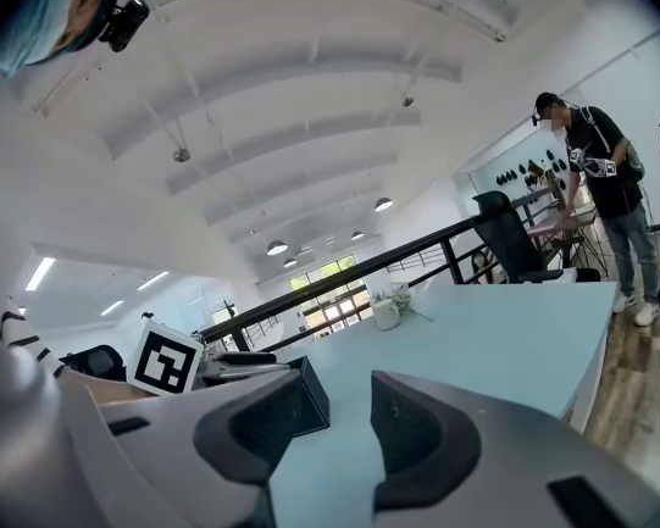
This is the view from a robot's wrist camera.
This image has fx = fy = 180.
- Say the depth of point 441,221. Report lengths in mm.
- 4865 mm
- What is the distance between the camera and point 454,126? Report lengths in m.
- 3.247 m
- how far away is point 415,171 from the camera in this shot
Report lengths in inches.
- 196.3 in
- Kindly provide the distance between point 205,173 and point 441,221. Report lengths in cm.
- 596.3 cm
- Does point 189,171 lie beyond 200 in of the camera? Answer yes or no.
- no
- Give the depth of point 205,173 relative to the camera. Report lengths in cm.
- 311.3 cm
